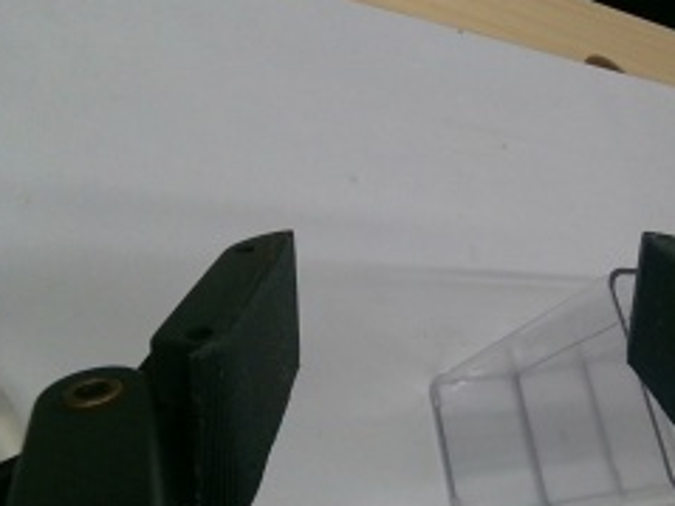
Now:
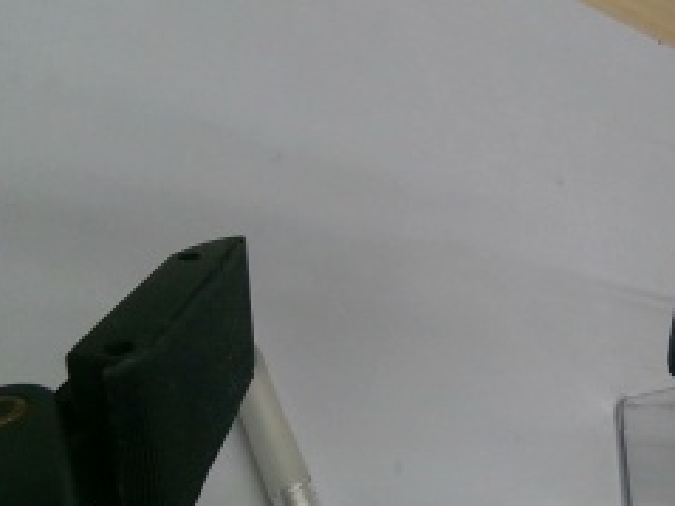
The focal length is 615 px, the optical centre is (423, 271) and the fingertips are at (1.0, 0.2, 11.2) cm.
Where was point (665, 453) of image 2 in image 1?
[488, 423]
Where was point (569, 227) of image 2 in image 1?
[367, 221]
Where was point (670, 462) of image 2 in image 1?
[495, 430]
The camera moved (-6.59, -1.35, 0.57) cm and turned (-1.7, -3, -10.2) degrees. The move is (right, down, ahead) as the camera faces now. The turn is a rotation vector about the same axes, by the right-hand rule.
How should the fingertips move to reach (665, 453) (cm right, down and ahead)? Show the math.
Match in image 1: (488, 423)
Lens distortion: small
Corrected for the turn = (488, 423) rotated by (1.7, 3, 10.2) degrees = (494, 417)
Disparity in x = 494 - 665 = -171 px
Pixels from centre = 494 - 423 = 71 px
Depth = (focal length × move right - pixels from centre × move ahead) / disparity = (615 × (-6.59) - 71 × 0.57) / (-171) = (-4052.85 - 40.47) / (-171) = -4093.32 / (-171) = 23.9 cm
Right of the camera = (x - centre x) × depth / focal length = (665 - 423) × 23.9 / 615 = 9.4 cm
Down from the camera = (y - centre y) × depth / focal length = (453 - 271) × 23.9 / 615 = 7.1 cm
Offset = (right, down, depth) - fingertips = (9.4, 7.1, 23.9) - (1.0, 0.2, 11.2) = (8.4, 6.9, 12.7) cm
Between the fingers? no
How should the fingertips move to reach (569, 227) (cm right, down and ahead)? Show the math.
Match in image 1: (367, 221)
Lens distortion: small
Corrected for the turn = (367, 221) rotated by (1.7, 3, 10.2) degrees = (410, 197)
Disparity in x = 410 - 569 = -159 px
Pixels from centre = 410 - 423 = -13 px
Depth = (focal length × move right - pixels from centre × move ahead) / disparity = (615 × (-6.59) - (-13) × 0.57) / (-159) = (-4052.85 - (-7.41)) / (-159) = -4045.44 / (-159) = 25.4 cm
Right of the camera = (x - centre x) × depth / focal length = (569 - 423) × 25.4 / 615 = 6.0 cm
Down from the camera = (y - centre y) × depth / focal length = (227 - 271) × 25.4 / 615 = -1.8 cm
Offset = (right, down, depth) - fingertips = (6.0, -1.8, 25.4) - (1.0, 0.2, 11.2) = (5.0, -2.0, 14.2) cm
Between the fingers? no
